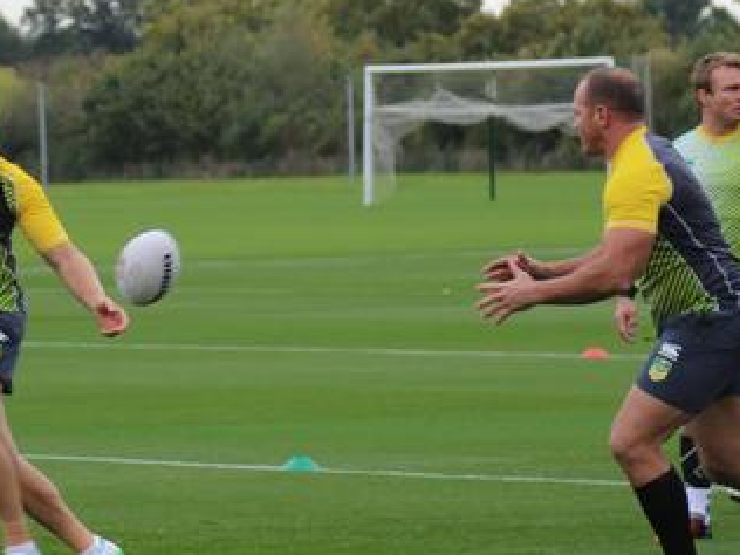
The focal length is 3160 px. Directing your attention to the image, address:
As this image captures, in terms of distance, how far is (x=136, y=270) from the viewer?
41.3 feet

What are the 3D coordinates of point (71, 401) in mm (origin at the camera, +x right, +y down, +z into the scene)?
(-2096, 871, 22127)

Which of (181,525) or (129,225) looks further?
(129,225)

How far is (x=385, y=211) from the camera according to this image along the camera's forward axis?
70224 millimetres

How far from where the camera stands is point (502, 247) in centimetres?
5004

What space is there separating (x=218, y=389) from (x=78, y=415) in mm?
2204

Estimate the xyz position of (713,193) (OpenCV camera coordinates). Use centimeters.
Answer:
(148, -36, 1368)

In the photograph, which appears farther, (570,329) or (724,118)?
(570,329)

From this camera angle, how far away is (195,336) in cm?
2944

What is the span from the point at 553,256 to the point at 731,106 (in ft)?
104

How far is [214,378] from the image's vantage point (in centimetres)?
2417

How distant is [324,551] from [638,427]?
8.34ft

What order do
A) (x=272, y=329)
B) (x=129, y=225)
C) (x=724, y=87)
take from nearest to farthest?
1. (x=724, y=87)
2. (x=272, y=329)
3. (x=129, y=225)

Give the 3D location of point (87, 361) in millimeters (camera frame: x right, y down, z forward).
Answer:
(-2347, 701, 26234)

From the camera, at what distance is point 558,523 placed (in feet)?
46.4

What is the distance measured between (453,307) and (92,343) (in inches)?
224

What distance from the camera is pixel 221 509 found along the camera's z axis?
15.0 metres

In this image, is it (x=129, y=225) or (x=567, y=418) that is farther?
(x=129, y=225)

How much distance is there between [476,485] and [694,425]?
4.36 m

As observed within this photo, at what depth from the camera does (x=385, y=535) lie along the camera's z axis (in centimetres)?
1382

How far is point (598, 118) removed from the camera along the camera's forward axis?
433 inches

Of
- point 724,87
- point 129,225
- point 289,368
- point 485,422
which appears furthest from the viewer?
point 129,225

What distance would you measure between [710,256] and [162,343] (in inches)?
696
